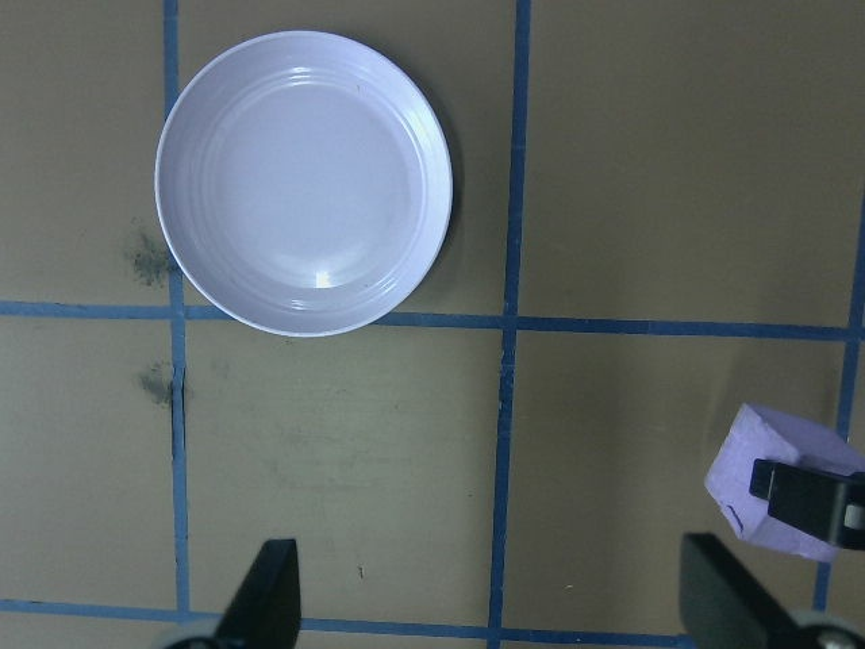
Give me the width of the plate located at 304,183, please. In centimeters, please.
I'd say 19.8 cm.
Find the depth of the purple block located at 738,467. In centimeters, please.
Somewhere near 37.9 cm.
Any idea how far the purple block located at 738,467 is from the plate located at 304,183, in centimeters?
~33.5 cm
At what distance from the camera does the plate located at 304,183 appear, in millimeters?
It's about 433 mm away.
